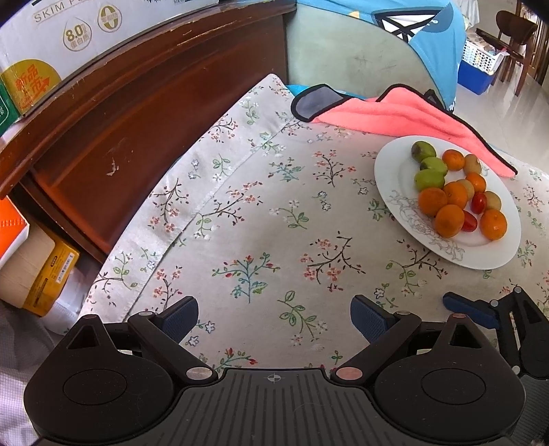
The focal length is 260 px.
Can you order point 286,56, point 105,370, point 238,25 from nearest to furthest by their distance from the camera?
point 105,370 < point 238,25 < point 286,56

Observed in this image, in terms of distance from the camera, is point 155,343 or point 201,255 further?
point 201,255

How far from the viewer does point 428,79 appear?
308 mm

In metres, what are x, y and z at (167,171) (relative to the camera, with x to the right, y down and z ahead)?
(-0.124, -0.076, 0.270)

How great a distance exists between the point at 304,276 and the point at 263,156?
6.52 inches

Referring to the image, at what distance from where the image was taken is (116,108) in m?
0.176

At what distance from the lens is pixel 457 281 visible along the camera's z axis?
0.639 feet

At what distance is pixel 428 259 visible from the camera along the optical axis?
209mm

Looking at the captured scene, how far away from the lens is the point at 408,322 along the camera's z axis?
85 millimetres

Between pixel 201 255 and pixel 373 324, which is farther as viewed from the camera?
pixel 201 255

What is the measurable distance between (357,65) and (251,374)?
18.76 inches

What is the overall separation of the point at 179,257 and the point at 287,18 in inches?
17.38

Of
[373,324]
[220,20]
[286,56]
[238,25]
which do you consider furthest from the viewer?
[286,56]

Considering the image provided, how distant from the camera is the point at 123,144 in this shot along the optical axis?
0.203 meters

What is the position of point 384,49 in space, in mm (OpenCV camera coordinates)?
(179, -309, 310)

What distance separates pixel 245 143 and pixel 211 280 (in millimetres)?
183

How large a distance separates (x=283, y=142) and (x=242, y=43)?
15.9cm

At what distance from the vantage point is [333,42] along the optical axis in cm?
34.3

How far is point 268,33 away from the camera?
314 mm

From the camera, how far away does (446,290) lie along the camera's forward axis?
0.192 meters

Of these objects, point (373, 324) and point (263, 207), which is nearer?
point (373, 324)

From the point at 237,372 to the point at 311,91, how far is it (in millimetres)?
384

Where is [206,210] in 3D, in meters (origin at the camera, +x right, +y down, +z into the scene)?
(-0.074, -0.029, 0.267)
